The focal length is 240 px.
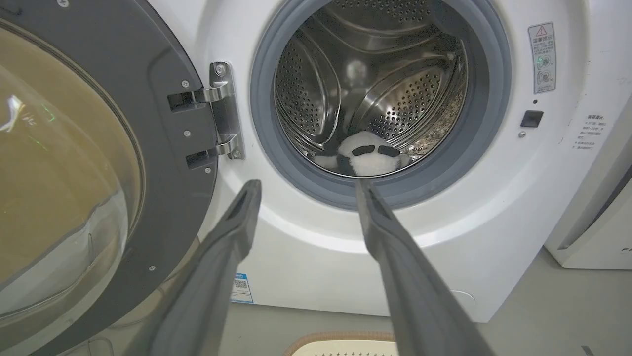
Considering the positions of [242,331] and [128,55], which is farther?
[242,331]

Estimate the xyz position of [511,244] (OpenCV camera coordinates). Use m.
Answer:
(0.332, 0.120, 0.392)

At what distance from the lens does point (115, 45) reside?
0.219 metres

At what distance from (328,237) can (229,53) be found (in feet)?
1.101

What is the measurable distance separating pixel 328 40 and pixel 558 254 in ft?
2.901

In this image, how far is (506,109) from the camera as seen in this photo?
0.306 m

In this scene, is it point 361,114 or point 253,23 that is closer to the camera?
point 253,23

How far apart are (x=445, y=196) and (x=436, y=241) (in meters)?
0.082

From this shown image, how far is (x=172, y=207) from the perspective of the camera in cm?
31.5

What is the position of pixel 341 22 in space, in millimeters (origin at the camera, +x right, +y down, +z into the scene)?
(72, -370, 589)

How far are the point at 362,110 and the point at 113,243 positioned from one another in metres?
0.646

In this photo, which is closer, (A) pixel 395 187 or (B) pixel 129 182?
(B) pixel 129 182

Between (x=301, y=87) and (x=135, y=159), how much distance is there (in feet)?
1.627

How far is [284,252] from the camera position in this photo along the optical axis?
45.8cm

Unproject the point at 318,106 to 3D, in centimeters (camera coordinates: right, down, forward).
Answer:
(1.7, -19.5, 71.1)

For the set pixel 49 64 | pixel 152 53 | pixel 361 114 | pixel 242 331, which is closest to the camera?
pixel 49 64

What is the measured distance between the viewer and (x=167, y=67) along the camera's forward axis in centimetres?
25.4

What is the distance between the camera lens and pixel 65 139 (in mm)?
169

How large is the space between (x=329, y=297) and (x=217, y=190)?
0.329m

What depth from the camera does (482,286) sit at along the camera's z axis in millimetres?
451

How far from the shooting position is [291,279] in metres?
0.498

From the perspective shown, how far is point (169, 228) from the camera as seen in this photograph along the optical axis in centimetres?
32.3

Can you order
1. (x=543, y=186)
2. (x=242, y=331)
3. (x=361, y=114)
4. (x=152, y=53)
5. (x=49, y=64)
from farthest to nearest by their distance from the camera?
(x=361, y=114), (x=242, y=331), (x=543, y=186), (x=152, y=53), (x=49, y=64)
